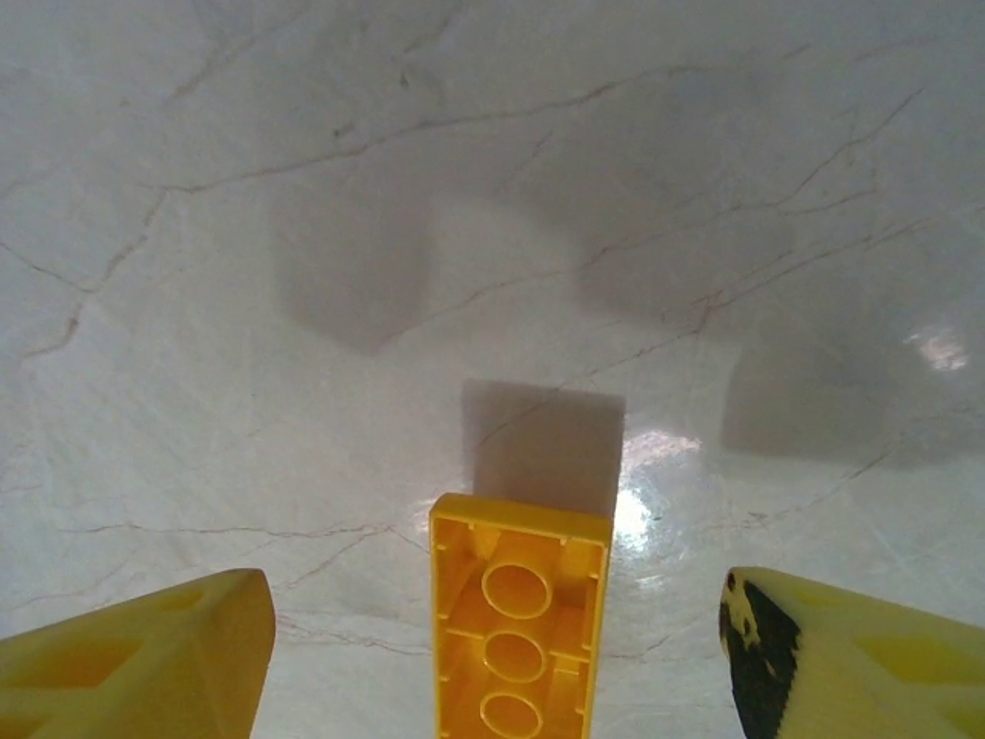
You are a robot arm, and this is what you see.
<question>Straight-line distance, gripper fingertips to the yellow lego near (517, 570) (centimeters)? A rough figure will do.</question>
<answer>The gap is 2 cm.</answer>
